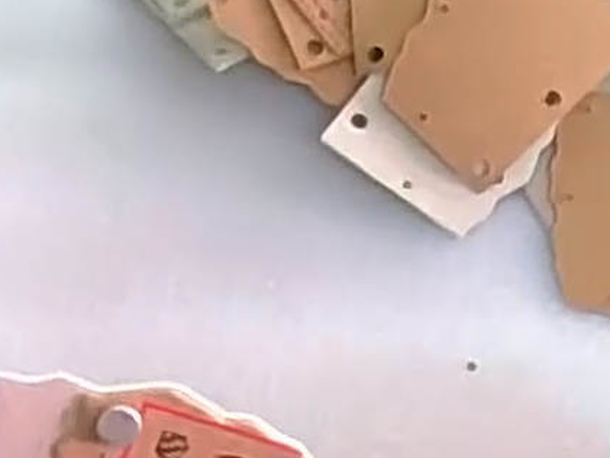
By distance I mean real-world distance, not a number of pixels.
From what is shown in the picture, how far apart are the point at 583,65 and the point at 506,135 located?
0.034m

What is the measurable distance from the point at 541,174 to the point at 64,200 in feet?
0.470

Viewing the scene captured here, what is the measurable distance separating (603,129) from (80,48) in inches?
6.59

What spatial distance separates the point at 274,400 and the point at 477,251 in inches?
2.91

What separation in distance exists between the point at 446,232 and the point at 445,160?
0.022 metres

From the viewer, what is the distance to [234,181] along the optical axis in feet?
1.145

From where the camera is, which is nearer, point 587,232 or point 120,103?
point 587,232

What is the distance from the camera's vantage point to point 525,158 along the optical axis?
34.3 cm

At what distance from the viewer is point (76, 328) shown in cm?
34.0

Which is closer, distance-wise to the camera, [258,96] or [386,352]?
[386,352]

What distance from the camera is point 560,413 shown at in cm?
30.8

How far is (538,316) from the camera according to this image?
1.065 feet

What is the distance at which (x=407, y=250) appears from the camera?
0.337 meters

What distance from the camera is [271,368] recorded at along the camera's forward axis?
325 mm

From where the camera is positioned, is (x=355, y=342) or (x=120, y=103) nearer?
(x=355, y=342)

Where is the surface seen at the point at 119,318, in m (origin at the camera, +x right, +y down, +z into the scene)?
(-0.053, 0.026, 0.339)

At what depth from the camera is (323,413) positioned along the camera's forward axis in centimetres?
31.7

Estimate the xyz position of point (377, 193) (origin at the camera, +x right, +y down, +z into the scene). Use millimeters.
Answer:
(22, -11, 342)

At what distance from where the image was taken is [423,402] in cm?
31.5

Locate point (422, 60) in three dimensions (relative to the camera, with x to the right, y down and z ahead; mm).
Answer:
(35, -51, 347)

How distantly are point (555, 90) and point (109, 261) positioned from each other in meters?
0.142
